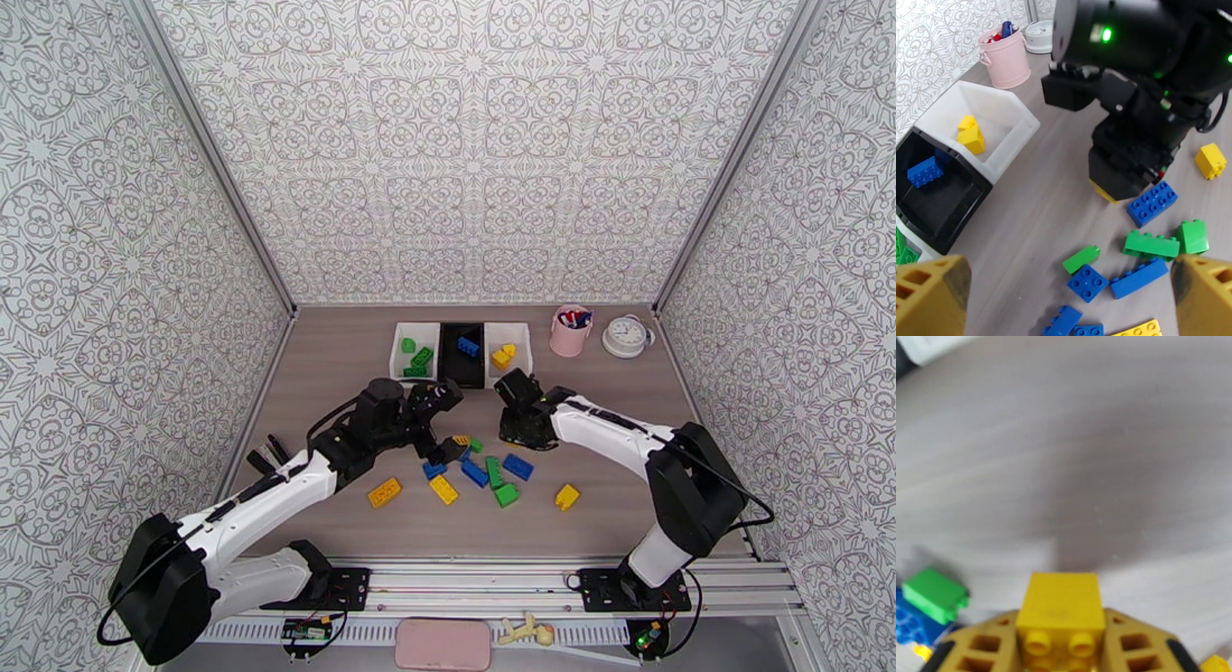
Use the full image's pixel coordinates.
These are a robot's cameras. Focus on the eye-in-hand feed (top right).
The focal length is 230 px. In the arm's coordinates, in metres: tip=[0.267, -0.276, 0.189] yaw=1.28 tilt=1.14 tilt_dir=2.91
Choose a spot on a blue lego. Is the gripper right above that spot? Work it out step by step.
Blue lego: at (1087, 282)
Going straight down, the gripper lands at: (1084, 294)
Gap right in the image ≈ 0.003 m
Gap up in the image ≈ 0.014 m
Image right, in the arm's axes = (cos(yaw), sin(yaw)) = (cos(1.28), sin(1.28)) = (0.287, 0.958)
Image up, in the arm's axes = (-sin(yaw), cos(yaw)) = (-0.958, 0.287)
Move = gap right · image right + gap up · image up = 0.003 · (0.287, 0.958) + 0.014 · (-0.958, 0.287) = (-0.013, 0.007) m
Target = tip + move = (0.267, -0.276) + (-0.013, 0.007) = (0.254, -0.269) m
Length of the move = √((-0.013)² + 0.007²) = 0.015 m
Lined up (within 0.02 m)? 0.015 < 0.02, so yes
